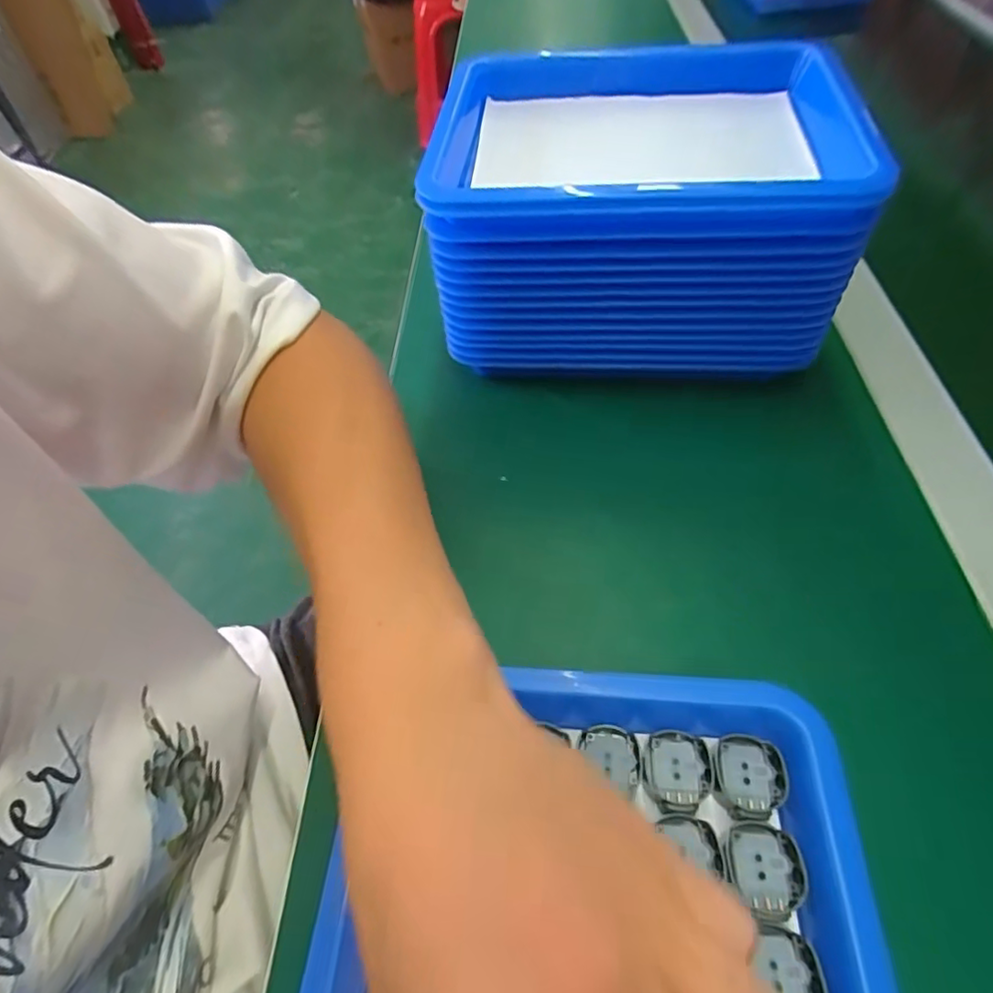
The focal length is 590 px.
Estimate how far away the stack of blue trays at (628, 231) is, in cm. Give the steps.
Opposite edges: (415, 188), (896, 188)
Real span ≈ 28.9 cm
Apparent span = 896 - 415 = 481 px
Depth = focal length · real span / apparent span = 590 · 28.9 / 481 = 35.4 cm
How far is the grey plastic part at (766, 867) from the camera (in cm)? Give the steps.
Opposite edges: (766, 825), (767, 920)
Real span ≈ 3.2 cm
Apparent span = √((767 - 766)² + (920 - 825)²) = 95 px
Depth = focal length · real span / apparent span = 590 · 3.2 / 95 = 19.9 cm
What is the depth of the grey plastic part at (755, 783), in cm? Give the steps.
Opposite edges: (750, 737), (750, 819)
Real span ≈ 3.0 cm
Apparent span = 819 - 737 = 82 px
Depth = focal length · real span / apparent span = 590 · 3.0 / 82 = 21.6 cm
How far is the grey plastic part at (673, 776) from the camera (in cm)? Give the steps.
Opposite edges: (678, 731), (678, 811)
Real span ≈ 3.0 cm
Apparent span = 811 - 731 = 80 px
Depth = focal length · real span / apparent span = 590 · 3.0 / 80 = 22.1 cm
